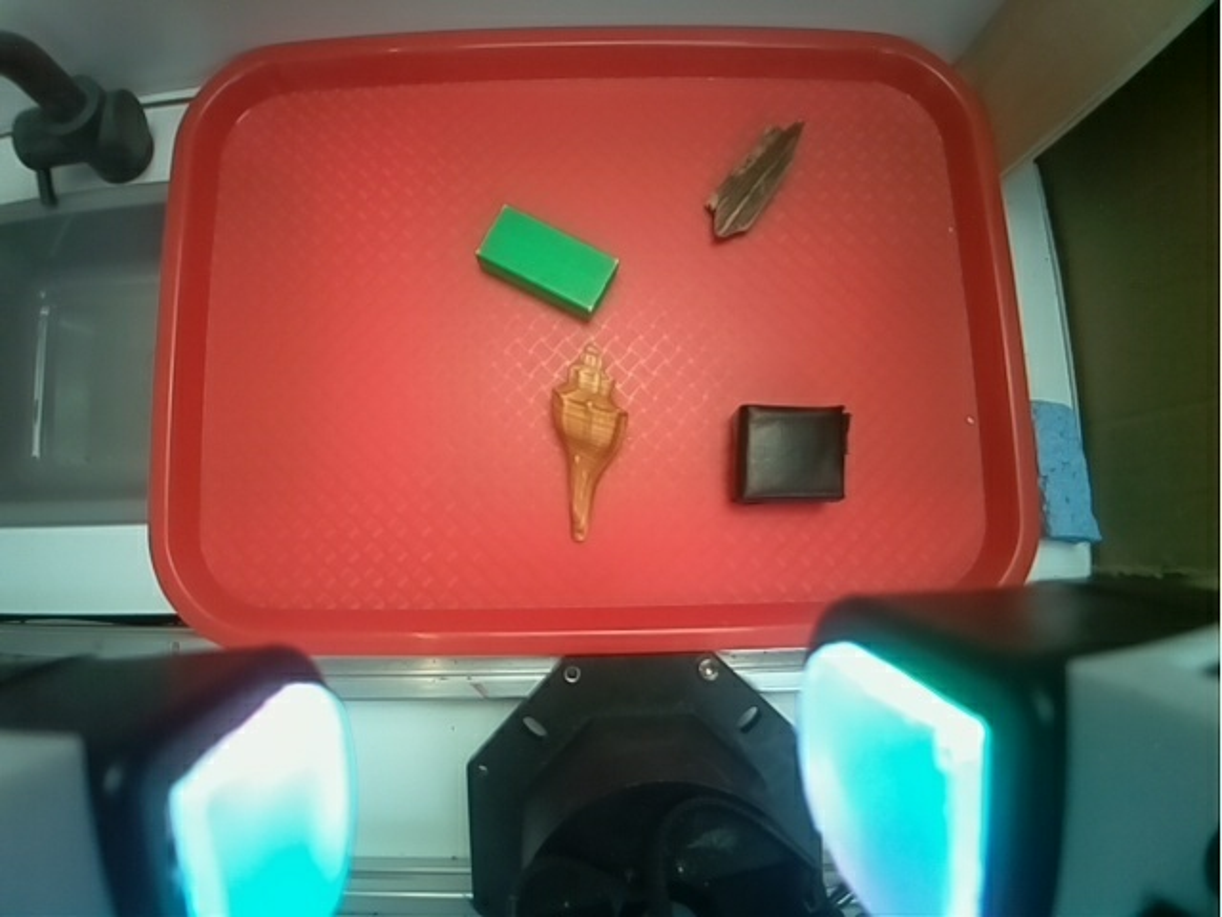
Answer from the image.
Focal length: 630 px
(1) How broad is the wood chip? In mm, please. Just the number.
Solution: 22
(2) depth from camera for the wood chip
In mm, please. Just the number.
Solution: 303
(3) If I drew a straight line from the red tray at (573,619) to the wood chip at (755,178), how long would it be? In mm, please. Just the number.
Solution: 229
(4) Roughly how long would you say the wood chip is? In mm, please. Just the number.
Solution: 70
